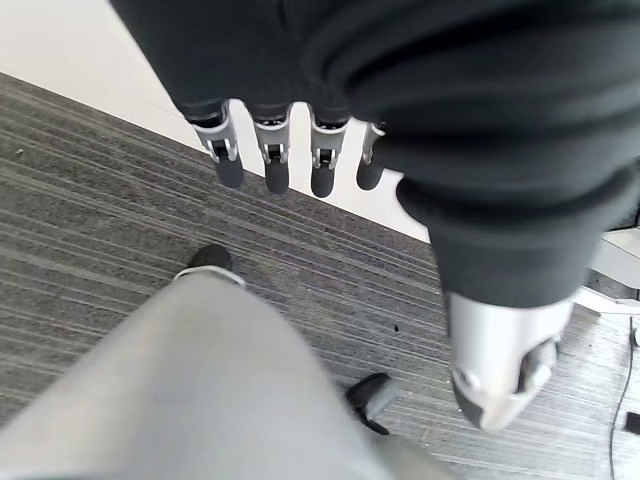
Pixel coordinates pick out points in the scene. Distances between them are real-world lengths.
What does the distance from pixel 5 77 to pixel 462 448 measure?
111.3 cm

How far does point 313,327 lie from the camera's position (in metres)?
0.62

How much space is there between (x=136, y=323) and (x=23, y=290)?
0.55 metres

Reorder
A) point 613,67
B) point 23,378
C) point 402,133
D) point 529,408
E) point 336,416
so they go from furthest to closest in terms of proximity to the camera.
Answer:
1. point 529,408
2. point 23,378
3. point 336,416
4. point 402,133
5. point 613,67

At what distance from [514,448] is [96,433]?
958 millimetres

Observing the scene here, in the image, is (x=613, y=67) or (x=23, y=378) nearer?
(x=613, y=67)

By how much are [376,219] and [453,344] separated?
0.61m

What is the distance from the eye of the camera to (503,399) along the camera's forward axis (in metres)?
0.08

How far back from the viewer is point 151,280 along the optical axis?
0.53 meters

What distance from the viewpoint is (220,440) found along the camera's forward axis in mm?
77

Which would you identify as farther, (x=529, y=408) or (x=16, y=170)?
(x=529, y=408)

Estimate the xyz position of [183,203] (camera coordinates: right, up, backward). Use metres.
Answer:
(-0.253, 0.096, -0.558)

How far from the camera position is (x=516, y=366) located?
0.07 metres

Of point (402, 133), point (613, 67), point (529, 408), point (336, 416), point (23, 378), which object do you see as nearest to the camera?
point (613, 67)

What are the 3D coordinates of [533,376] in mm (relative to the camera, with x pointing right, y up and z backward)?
(47, -27, -70)

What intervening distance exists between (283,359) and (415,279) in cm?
63.3

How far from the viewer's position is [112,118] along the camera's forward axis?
0.53m

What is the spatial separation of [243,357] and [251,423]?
0.02 m

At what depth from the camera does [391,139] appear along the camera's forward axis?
0.06 meters

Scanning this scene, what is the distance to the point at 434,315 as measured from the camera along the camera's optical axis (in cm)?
70.9

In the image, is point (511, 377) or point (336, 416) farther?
point (336, 416)

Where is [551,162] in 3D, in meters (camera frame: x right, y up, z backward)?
(0.034, 0.014, -0.047)

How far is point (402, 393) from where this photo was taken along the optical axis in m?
0.67
